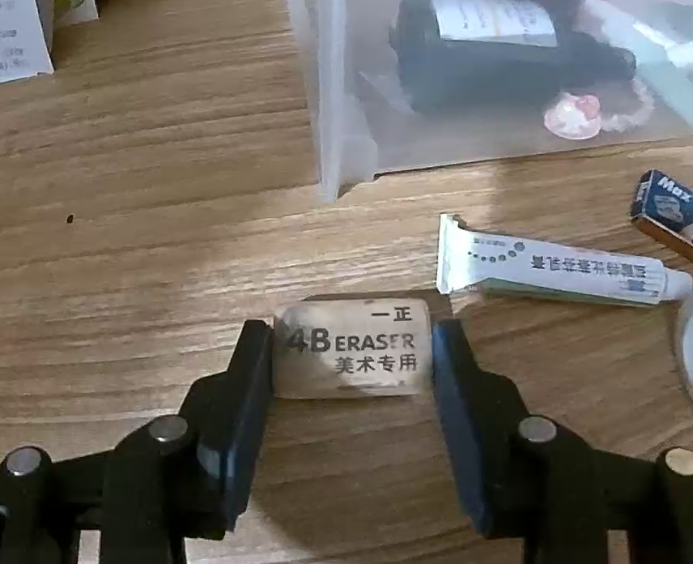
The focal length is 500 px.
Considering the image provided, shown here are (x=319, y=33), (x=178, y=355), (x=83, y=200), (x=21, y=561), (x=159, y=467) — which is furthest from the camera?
(x=83, y=200)

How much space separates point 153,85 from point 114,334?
0.367ft

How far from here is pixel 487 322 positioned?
14.0 cm

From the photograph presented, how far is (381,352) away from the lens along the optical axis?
12.4 centimetres

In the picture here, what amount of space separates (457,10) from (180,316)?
11.1cm

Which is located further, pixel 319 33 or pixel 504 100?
pixel 504 100

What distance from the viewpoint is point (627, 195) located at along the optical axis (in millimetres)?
164

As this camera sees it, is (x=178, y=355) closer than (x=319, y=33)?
No

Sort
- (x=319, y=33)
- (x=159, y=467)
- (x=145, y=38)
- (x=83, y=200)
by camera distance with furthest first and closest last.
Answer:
(x=145, y=38), (x=83, y=200), (x=319, y=33), (x=159, y=467)

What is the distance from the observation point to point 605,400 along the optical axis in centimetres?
12.7

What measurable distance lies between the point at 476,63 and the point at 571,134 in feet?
0.205

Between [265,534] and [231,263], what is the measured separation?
7.9cm

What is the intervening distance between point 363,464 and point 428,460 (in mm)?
17

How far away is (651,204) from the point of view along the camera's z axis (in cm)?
15.3

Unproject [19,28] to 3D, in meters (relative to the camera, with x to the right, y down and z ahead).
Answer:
(-0.152, -0.109, 0.169)

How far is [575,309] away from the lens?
0.142m

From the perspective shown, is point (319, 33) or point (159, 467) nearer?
point (159, 467)

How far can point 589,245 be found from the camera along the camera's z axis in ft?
0.502

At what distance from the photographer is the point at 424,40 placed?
0.364ft

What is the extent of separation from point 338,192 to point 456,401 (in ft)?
0.285

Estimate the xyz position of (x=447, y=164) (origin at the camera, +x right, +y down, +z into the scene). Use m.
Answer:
(0.035, -0.041, 0.167)

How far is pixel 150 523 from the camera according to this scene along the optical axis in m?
0.062

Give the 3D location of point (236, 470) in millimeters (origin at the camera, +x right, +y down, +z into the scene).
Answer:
(-19, 33, 79)
